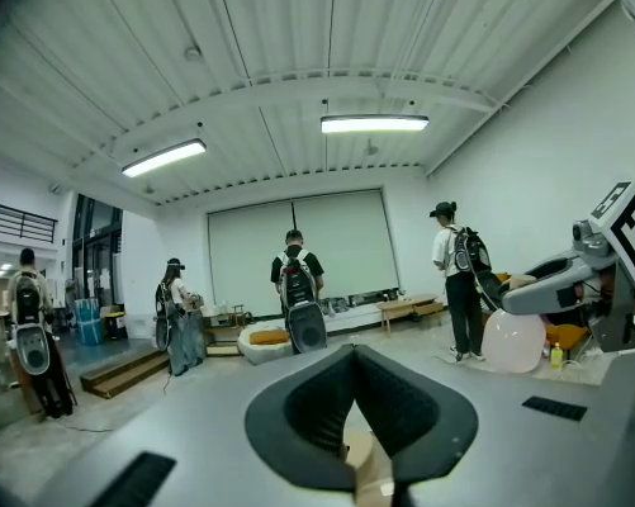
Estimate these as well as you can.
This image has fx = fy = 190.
dist the point at (268, 330) to the point at (297, 340) (m): 1.42
dist the point at (470, 183) to the point at (233, 173) (m): 4.01
dist the point at (521, 184) to the point at (254, 180) (m): 4.28
more remote of the point at (233, 173) and the point at (510, 255): point at (233, 173)
camera depth of the point at (297, 340) (m): 1.76
the point at (521, 184) z-depth (m): 1.50
closer: the point at (470, 183) or the point at (254, 180): point at (470, 183)
